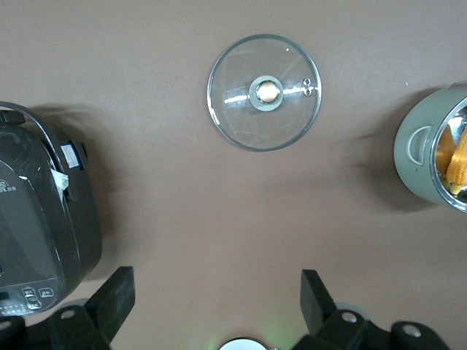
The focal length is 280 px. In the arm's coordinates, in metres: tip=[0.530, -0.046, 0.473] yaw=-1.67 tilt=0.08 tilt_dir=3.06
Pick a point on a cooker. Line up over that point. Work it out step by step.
Cooker: at (41, 218)
Spot straight below the gripper: (230, 169)
Offset right in the picture: about -0.304 m
Offset up in the picture: about -0.044 m
Picture right, in the arm's axes = (cos(yaw), sin(yaw)) = (cos(-1.67), sin(-1.67)) = (-0.099, -0.995)
Picture up, in the arm's axes = (-sin(yaw), cos(yaw)) = (0.995, -0.099)
Move = offset right * picture right + offset up * picture up = -0.304 * (-0.099, -0.995) + (-0.044) * (0.995, -0.099) = (-0.014, 0.307) m
Goal = tip + move = (0.530, -0.046) + (-0.014, 0.307) = (0.516, 0.261) m
Length of the move = sqrt((-0.014)^2 + 0.307^2) = 0.307 m
Lined up already (within 0.02 m)? 0.307 >= 0.02, so no
